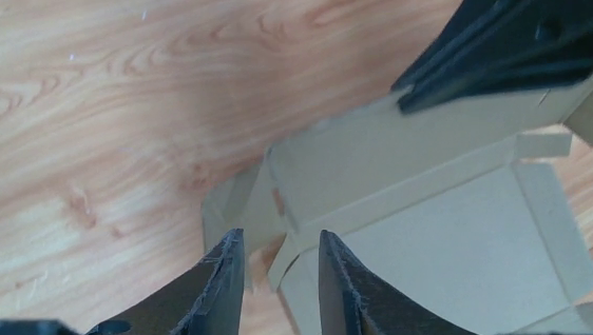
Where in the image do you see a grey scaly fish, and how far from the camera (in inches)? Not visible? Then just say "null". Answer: null
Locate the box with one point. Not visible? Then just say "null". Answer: (452, 234)
